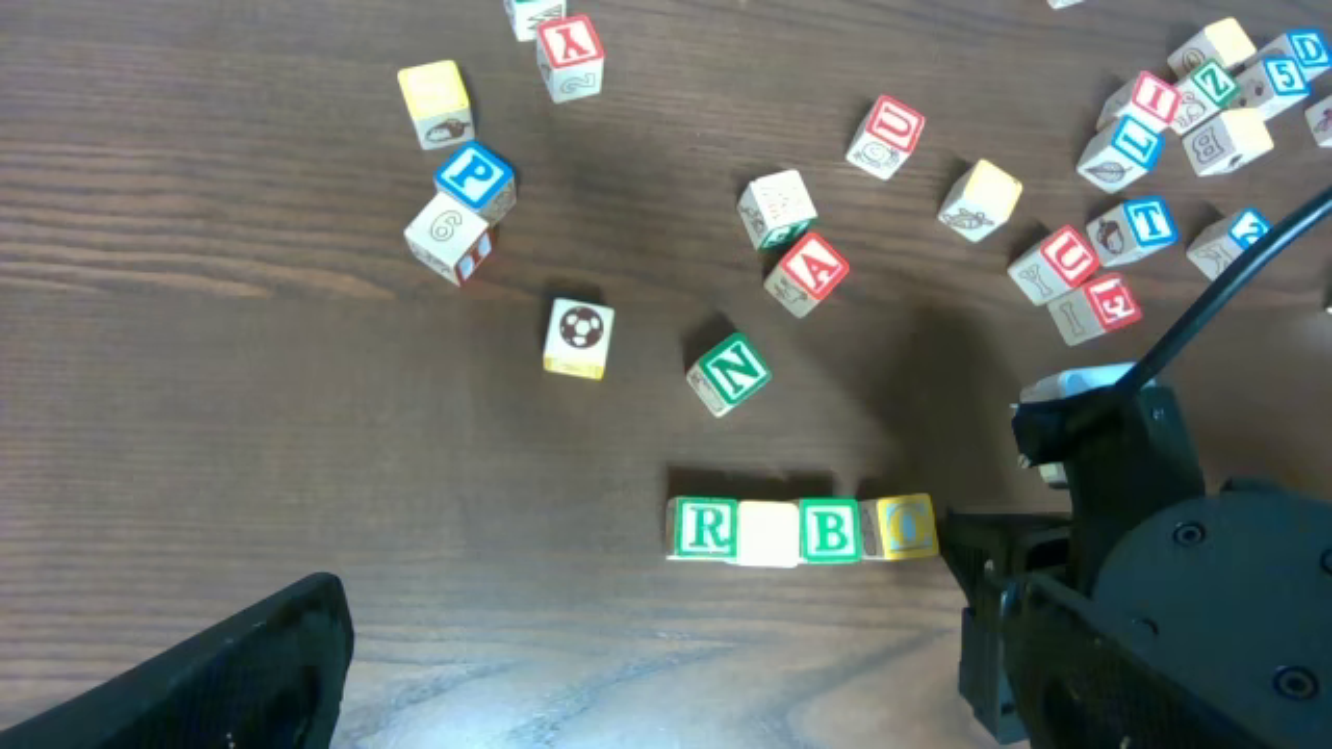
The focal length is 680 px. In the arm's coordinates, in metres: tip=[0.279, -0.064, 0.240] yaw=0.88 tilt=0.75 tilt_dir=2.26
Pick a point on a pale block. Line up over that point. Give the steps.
Pale block: pixel (579, 329)
Spot straight below the gripper: (576, 579)
Offset right in the image ≈ -0.006 m
Offset up in the image ≈ 0.117 m
Image right, in the arm's axes = (cos(yaw), sin(yaw)) = (cos(0.88), sin(0.88)) = (0.637, 0.771)
Image up, in the arm's axes = (-sin(yaw), cos(yaw)) = (-0.771, 0.637)
Move = offset right × image right + offset up × image up = -0.006 × (0.637, 0.771) + 0.117 × (-0.771, 0.637) = (-0.094, 0.070) m
Goal = tip + move = (0.279, -0.064) + (-0.094, 0.070) = (0.185, 0.006) m
Distance to move = √((-0.094)² + 0.070²) = 0.117 m
Lined up before moving (within 0.02 m)? 0.117 ≥ 0.02, so no
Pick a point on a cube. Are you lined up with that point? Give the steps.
Cube: pixel (885, 138)
Spot straight below the gripper: (576, 579)
Offset right in the image ≈ 0.162 m
Offset up in the image ≈ 0.244 m
Image right, in the arm's axes = (cos(yaw), sin(yaw)) = (cos(0.88), sin(0.88)) = (0.637, 0.771)
Image up, in the arm's axes = (-sin(yaw), cos(yaw)) = (-0.771, 0.637)
Move = offset right × image right + offset up × image up = 0.162 × (0.637, 0.771) + 0.244 × (-0.771, 0.637) = (-0.085, 0.280) m
Goal = tip + move = (0.279, -0.064) + (-0.085, 0.280) = (0.194, 0.216) m
Distance to move = √((-0.085)² + 0.280²) = 0.293 m
Lined up (within 0.02 m)? 0.293 ≥ 0.02, so no
